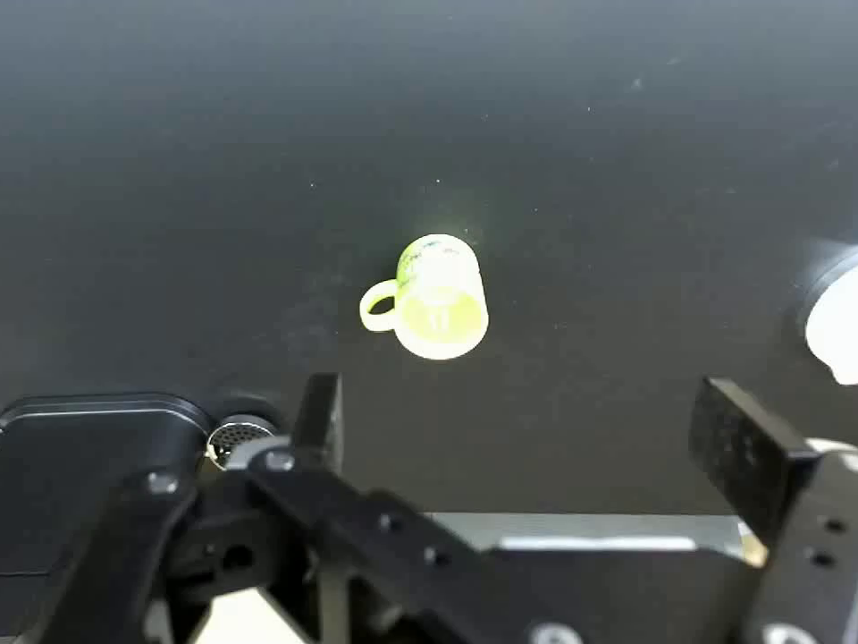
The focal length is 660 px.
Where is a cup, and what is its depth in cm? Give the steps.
Position in the image: (436, 318)
Endpoints: (400, 342), (475, 258)
Span in the image = sqrt((475 - 400)^2 + (342 - 258)^2) = 113 px
True span ≈ 11.2 cm
Depth = focal length * true span / span in the image = 660 * 11.2 / 113 = 65.4 cm
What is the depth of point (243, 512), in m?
0.111
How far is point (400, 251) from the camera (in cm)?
67.4
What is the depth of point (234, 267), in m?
0.687
